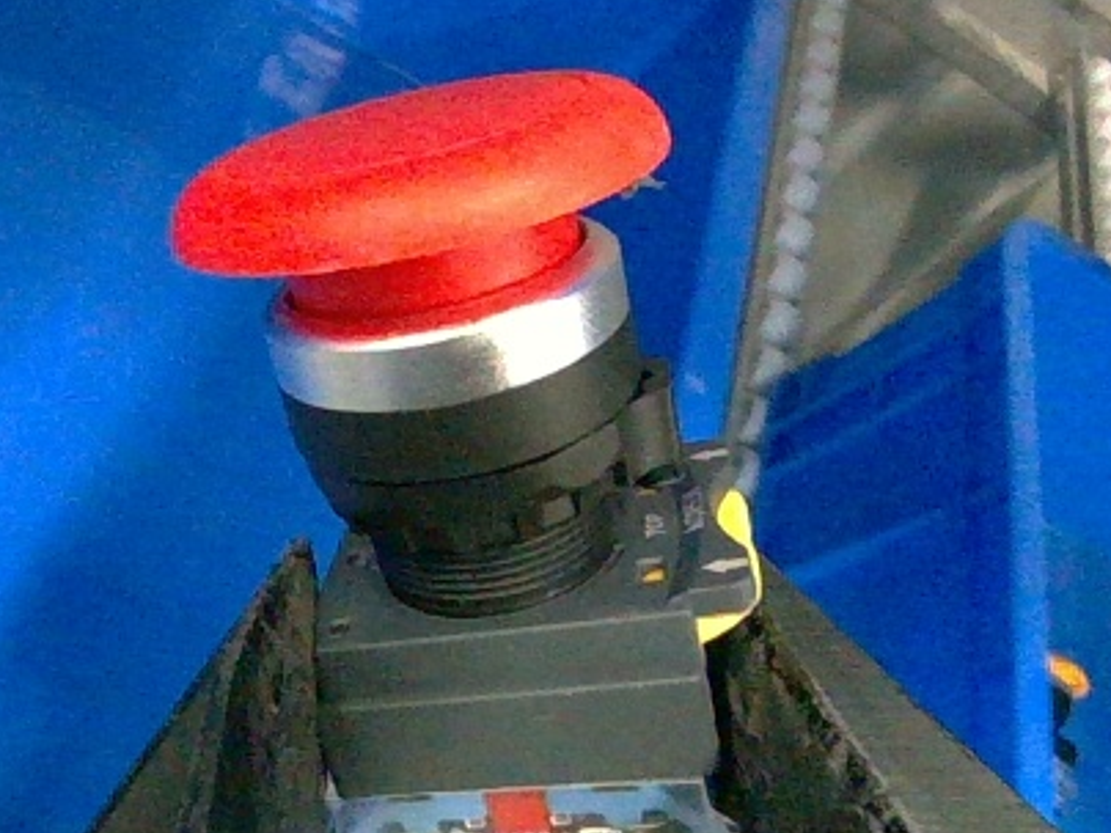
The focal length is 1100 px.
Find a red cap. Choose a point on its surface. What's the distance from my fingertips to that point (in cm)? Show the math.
Where the fingertips would meet: at (513, 592), depth ≈ 10.0 cm
Red cap: at (405, 207), depth ≈ 7.1 cm
Forward = object depth - fingertip depth = 7.1 - 10.0 = -2.9 cm
Right of the fingertips ≈ -0.9 cm
Down from the fingertips ≈ -3.2 cm
Straight-line distance = √(forward² + right² + down²) = √((-2.9)² + (-0.9)² + (-3.2)²) = 4.4 cm
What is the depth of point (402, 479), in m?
0.079
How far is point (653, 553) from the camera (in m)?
0.084
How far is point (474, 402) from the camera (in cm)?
7.7
